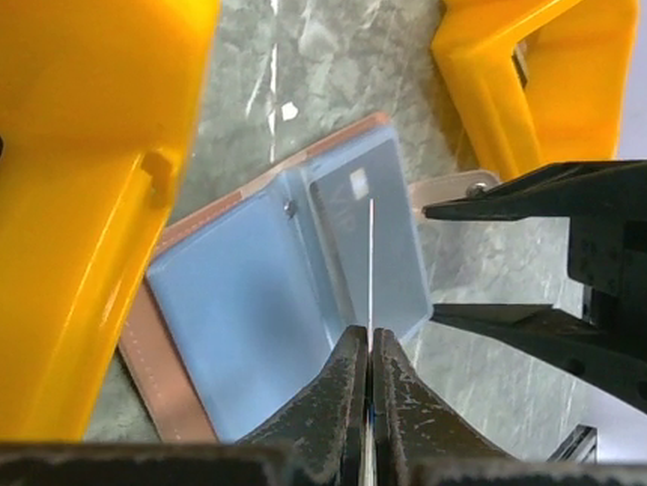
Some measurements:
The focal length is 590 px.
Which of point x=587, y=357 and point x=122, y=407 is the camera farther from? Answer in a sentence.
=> Looking at point x=587, y=357 and point x=122, y=407, the one further back is point x=587, y=357.
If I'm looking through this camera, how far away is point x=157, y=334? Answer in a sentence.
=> The z-distance from the camera to point x=157, y=334 is 17.1 cm.
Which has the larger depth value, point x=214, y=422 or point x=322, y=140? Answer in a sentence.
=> Seen from the camera, of point x=214, y=422 and point x=322, y=140 the further one is point x=322, y=140.
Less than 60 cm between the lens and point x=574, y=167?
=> yes
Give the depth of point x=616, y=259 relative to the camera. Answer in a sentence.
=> From the lens, point x=616, y=259 is about 25.2 cm away.
